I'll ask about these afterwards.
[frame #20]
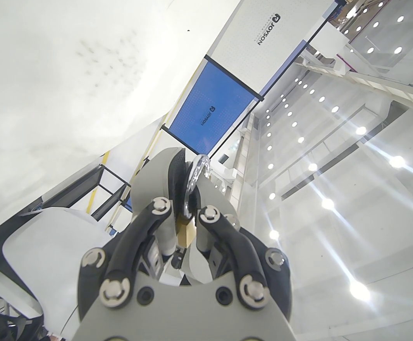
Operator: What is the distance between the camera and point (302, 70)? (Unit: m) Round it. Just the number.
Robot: 10.3
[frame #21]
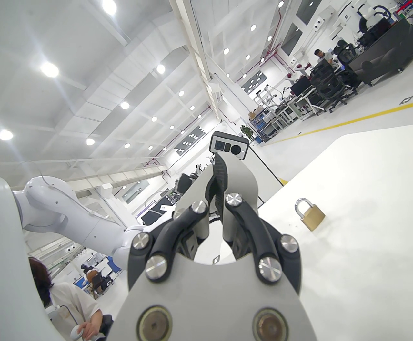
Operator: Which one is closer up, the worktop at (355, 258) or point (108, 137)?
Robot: worktop at (355, 258)
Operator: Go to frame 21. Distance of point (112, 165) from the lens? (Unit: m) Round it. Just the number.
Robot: 5.0
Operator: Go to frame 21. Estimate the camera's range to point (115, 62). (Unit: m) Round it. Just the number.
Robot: 2.6
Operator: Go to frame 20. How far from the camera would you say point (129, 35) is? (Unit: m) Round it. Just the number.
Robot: 0.2
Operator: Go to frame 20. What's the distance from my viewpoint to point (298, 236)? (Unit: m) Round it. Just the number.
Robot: 8.1
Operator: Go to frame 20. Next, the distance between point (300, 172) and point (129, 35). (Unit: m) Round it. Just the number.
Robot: 9.8
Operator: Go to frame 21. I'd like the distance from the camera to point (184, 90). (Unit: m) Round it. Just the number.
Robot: 4.9
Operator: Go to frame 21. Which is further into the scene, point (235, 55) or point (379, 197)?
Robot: point (235, 55)
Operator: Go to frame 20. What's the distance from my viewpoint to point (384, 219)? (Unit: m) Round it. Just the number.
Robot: 6.5
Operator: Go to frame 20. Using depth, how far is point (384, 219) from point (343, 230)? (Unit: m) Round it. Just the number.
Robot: 1.4
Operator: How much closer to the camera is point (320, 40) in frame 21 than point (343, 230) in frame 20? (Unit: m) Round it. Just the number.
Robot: 2.3
